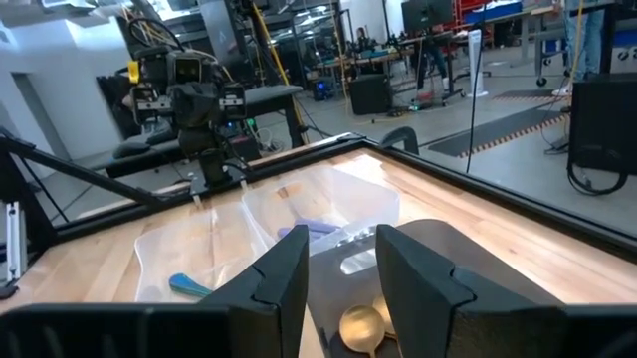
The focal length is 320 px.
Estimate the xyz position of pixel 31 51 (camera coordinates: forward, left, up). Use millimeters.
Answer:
(4355, 3900, 1759)

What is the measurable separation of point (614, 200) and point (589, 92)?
592 millimetres

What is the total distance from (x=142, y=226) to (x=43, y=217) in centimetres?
19.2

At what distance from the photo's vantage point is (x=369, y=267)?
29.7cm

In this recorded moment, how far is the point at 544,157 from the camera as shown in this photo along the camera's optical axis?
227.9 centimetres

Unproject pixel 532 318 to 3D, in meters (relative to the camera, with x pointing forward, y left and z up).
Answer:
(0.043, -0.029, -0.018)

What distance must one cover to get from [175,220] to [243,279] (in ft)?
2.072

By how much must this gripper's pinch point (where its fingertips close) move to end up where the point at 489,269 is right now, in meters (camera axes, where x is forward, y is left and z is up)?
(0.130, -0.116, -0.048)

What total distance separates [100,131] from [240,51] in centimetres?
463.2

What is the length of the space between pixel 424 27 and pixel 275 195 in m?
3.952

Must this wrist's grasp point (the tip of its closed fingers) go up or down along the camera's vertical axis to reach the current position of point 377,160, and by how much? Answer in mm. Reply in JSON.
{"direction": "up", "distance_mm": 62}

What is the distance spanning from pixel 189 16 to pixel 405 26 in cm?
280.3

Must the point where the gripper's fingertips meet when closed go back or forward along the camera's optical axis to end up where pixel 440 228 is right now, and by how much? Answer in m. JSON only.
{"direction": "forward", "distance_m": 0.174}

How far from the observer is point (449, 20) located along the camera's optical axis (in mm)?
3763

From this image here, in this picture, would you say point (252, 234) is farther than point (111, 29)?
No

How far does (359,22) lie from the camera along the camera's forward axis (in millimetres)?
4493

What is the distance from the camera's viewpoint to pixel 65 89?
457.0 centimetres

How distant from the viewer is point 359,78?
429.1 cm

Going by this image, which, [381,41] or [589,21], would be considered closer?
[589,21]

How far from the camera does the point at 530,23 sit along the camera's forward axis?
175.84 inches

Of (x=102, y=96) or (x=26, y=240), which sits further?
(x=102, y=96)

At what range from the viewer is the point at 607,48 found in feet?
8.814

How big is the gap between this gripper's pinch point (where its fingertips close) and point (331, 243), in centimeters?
18.7

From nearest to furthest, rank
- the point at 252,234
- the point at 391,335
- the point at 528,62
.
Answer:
1. the point at 391,335
2. the point at 252,234
3. the point at 528,62

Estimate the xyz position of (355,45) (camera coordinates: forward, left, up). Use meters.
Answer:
(4.523, -0.518, 1.898)

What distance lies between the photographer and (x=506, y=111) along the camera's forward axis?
11.265 feet

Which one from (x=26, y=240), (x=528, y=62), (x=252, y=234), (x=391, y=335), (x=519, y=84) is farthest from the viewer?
(x=528, y=62)
